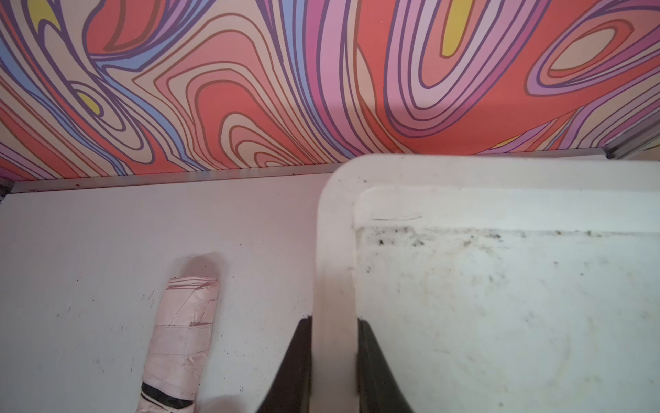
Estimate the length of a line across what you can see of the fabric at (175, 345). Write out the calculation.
Real span ≈ 6.7 cm
Opposite edges: (151, 339), (207, 353)
Span in the image = √((207 − 151)² + (353 − 339)²) = 58 px
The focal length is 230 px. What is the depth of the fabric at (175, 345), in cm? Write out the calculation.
Depth = focal length × real span / span in the image = 230 × 6.7 / 58 = 26.6 cm
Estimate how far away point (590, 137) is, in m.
0.466
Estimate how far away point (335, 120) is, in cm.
37.5
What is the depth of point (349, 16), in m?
0.259
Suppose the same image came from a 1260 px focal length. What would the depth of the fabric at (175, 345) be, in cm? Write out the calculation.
Depth = focal length × real span / span in the image = 1260 × 6.7 / 58 = 145.6 cm
